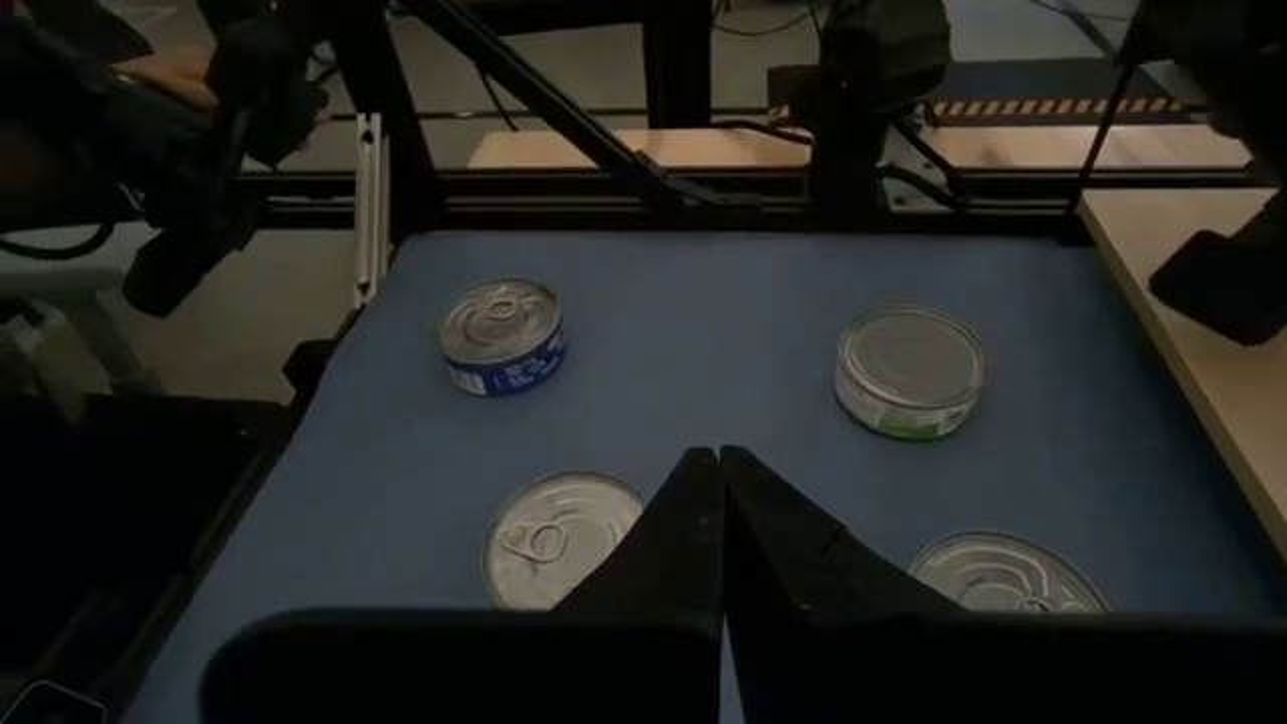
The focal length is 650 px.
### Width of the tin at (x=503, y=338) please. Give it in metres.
0.078 metres.

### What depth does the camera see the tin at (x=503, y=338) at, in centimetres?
42.3 centimetres.

